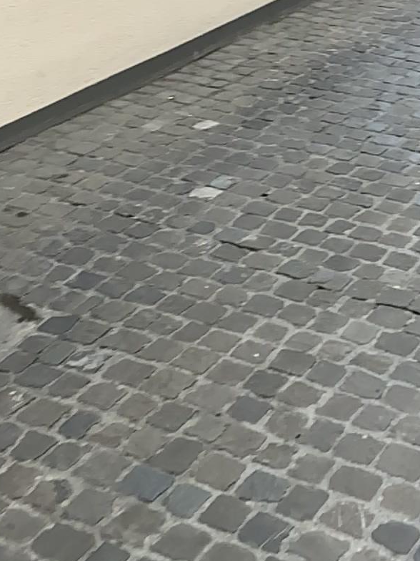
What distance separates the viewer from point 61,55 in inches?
167

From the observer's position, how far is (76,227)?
354cm

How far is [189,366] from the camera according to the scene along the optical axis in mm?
2841

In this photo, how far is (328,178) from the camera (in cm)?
376

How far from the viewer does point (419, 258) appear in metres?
3.25

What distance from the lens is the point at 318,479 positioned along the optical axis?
244 centimetres

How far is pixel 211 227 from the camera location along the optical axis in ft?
11.5

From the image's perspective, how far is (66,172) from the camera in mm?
3876

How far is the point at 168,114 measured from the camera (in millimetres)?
4337

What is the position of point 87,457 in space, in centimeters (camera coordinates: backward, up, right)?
(-255, -37, -26)
